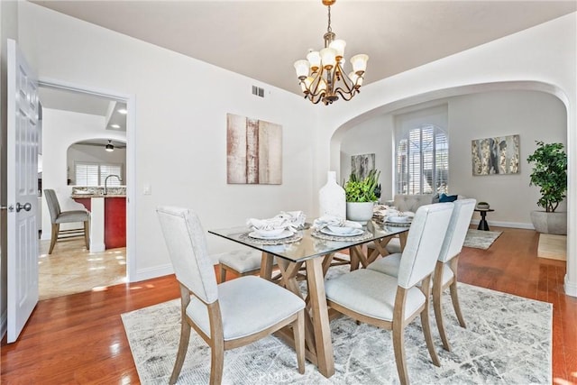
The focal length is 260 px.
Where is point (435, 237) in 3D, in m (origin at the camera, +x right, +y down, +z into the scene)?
(0.75, 0.23, 1.30)

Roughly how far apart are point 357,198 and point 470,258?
2.63 meters

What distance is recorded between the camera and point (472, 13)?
231 centimetres

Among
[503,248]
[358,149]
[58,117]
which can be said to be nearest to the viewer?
[503,248]

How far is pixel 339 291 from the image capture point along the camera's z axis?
1.41 m

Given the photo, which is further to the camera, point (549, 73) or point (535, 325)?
point (549, 73)

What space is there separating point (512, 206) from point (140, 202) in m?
7.66

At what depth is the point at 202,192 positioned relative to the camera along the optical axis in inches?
128

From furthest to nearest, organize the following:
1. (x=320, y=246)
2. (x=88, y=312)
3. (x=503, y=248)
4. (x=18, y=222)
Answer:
1. (x=503, y=248)
2. (x=88, y=312)
3. (x=18, y=222)
4. (x=320, y=246)

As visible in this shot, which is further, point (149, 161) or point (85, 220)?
point (85, 220)

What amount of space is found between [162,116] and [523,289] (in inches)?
163

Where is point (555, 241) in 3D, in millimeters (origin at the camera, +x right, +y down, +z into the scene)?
(4582, 834, 4391)

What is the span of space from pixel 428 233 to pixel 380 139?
7547 millimetres

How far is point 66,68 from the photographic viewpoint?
2.38 meters

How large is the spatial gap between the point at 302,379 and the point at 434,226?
1.02m

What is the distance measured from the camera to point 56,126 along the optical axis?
5270 millimetres

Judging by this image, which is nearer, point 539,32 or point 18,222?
point 18,222

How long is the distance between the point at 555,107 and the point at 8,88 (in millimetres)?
8472

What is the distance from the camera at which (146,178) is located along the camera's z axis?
281 cm

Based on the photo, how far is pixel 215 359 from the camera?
3.49 feet

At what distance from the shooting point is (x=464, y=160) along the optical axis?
670 cm

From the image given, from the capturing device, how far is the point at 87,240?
4.28 metres

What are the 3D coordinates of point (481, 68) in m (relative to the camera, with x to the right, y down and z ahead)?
(2.15, -1.38, 2.85)
